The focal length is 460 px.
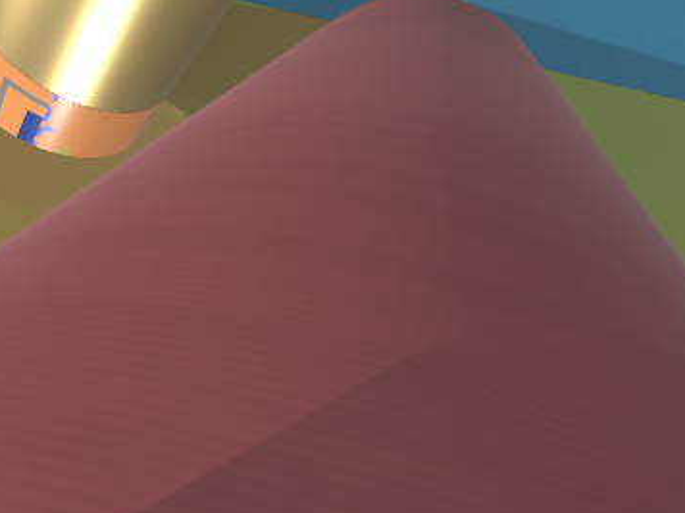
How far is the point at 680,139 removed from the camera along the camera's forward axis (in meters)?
0.09

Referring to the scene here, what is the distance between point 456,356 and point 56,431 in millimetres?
11

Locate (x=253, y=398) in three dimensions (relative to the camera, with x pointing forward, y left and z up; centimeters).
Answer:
(1.3, 0.2, -0.4)

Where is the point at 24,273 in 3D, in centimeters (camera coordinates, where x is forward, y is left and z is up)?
(1.9, 1.3, -0.1)

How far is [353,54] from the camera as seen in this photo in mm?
44

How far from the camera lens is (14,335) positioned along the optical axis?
0.049 ft

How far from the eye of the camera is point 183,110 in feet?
0.35

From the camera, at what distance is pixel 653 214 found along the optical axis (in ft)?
0.33

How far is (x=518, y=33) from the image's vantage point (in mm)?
82

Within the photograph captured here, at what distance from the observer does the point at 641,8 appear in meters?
0.08

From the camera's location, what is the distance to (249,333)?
14 millimetres

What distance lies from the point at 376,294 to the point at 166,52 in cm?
7.0

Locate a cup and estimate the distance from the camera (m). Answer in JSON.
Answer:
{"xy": [331, 373], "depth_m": 0.013}
